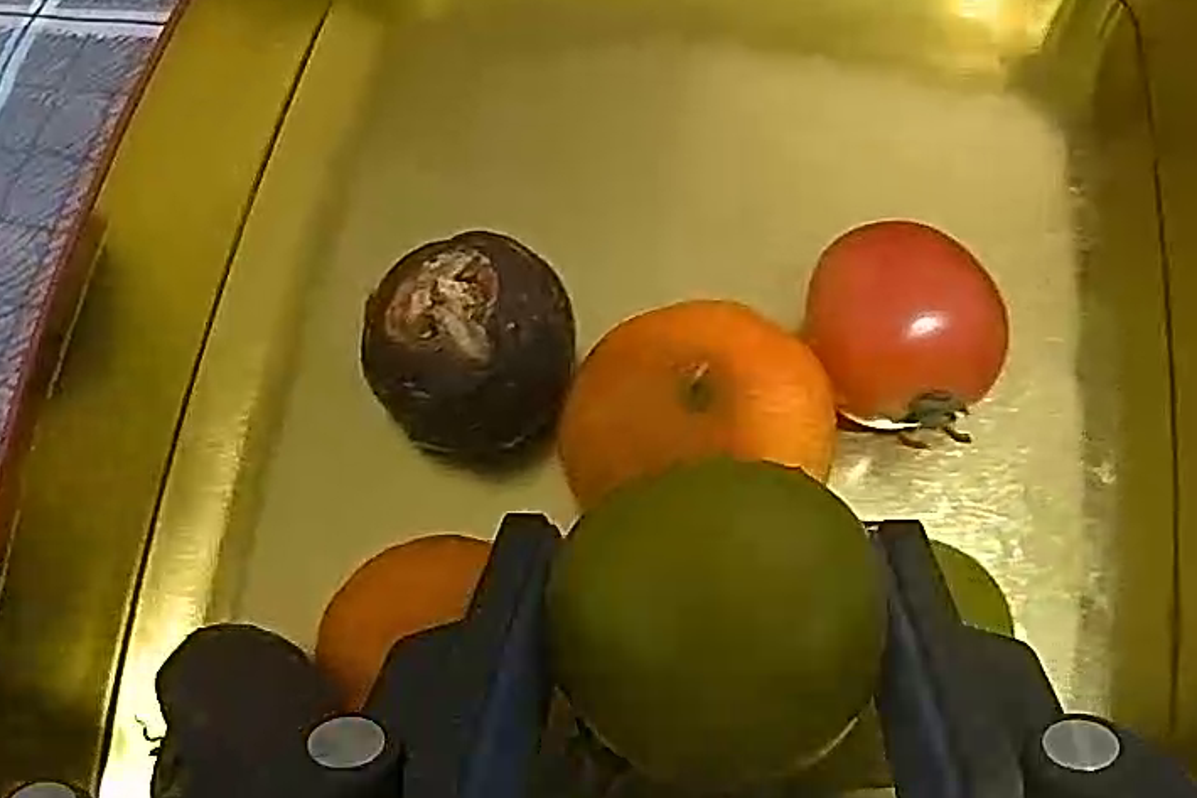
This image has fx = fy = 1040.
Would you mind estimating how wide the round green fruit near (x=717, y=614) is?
It measures about 3.4 cm.

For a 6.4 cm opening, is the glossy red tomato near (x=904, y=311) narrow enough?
Yes.

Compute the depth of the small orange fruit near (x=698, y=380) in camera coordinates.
It's about 14.0 cm away.

